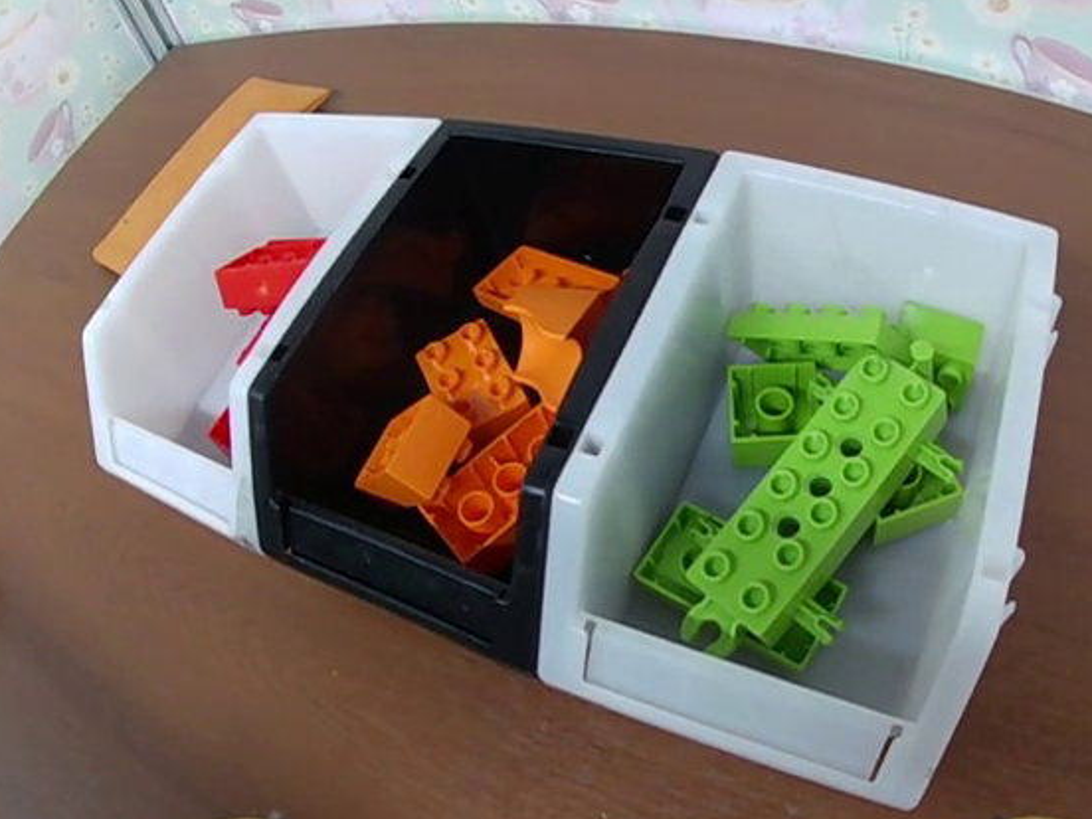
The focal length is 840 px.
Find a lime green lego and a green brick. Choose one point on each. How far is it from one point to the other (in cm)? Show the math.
Lime green lego: pixel (810, 511), depth ≈ 24.5 cm
Green brick: pixel (831, 335), depth ≈ 26.9 cm
Offset across the image ≈ 5.8 cm
Depth offset = 26.9 - 24.5 = 2.4 cm
Total distance = √(offset across the image² + depth offset²) = √(5.8² + 2.4²) = 6.3 cm
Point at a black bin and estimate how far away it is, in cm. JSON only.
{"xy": [491, 188], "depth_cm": 32.5}
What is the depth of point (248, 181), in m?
0.34
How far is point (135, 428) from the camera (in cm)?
30.2
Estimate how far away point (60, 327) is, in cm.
42.0
